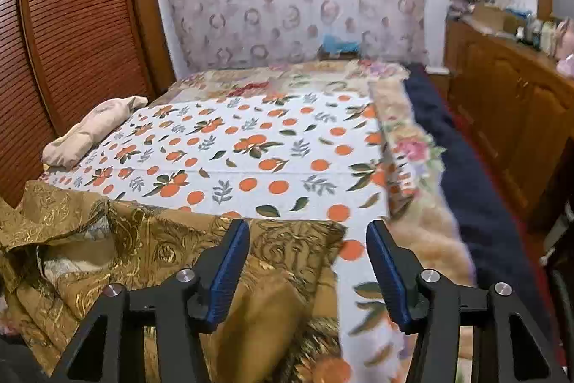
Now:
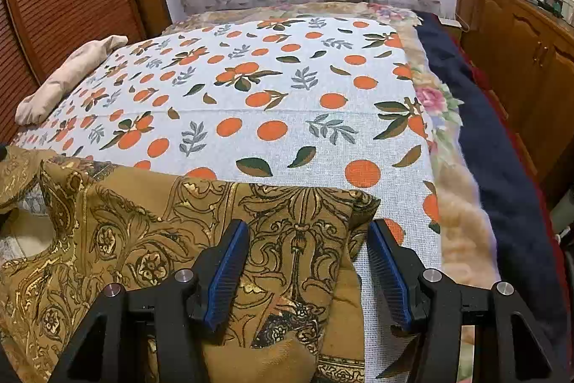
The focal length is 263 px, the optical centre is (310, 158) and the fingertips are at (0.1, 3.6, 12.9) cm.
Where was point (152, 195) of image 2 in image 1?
[197, 224]
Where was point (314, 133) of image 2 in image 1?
[307, 188]
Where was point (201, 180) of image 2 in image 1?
[231, 217]
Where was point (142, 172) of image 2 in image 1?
[186, 213]
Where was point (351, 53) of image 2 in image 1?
[335, 126]
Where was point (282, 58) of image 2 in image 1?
[283, 132]
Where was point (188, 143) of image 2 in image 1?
[219, 195]
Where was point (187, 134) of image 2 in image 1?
[217, 188]
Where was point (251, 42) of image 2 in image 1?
[258, 116]
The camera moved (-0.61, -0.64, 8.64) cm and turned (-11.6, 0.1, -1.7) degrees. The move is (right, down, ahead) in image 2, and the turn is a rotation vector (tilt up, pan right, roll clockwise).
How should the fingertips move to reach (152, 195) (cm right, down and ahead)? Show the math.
In image 1: (197, 224)
Lens distortion: too large to triangulate
Depth ≈ 13.5 cm
Right of the camera ≈ -9.4 cm
Down from the camera ≈ 2.2 cm
Offset = (right, down, depth) - fingertips = (-9.4, 2.2, 13.5) - (0.1, 3.6, 12.9) = (-9.5, -1.4, 0.6) cm
Would the fingertips close on that exact spot? no
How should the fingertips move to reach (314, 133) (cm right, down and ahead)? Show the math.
In image 1: (307, 188)
Lens distortion: small
With the camera's turn undone = (307, 188) rotated by (11.6, -0.1, 1.7) degrees = (306, 134)
Parallax in x = 306 - 314 = -8 px, too small to triangulate
Depth ≈ 18.0 cm
Right of the camera = (x - centre x) * depth / focal length = (314 - 310) * 18.0 / 263 = 0.3 cm
Down from the camera = (y - centre y) * depth / focal length = (133 - 158) * 18.0 / 263 = -1.7 cm
Offset = (right, down, depth) - fingertips = (0.3, -1.7, 18.0) - (0.1, 3.6, 12.9) = (0.2, -5.3, 5.1) cm
Would the fingertips close on that exact spot? no
